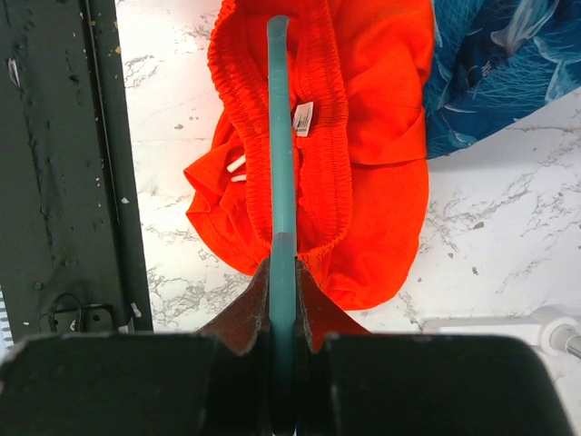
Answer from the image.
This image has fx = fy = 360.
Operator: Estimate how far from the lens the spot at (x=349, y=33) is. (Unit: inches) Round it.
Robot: 12 in
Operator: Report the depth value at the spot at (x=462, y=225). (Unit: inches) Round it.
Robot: 16 in
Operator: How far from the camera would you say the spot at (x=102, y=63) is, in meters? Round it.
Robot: 0.33 m
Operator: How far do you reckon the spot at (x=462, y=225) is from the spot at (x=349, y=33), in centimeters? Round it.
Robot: 25 cm
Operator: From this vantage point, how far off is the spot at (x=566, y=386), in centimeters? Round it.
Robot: 49 cm
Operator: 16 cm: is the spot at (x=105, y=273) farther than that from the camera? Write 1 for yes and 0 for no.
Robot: 1
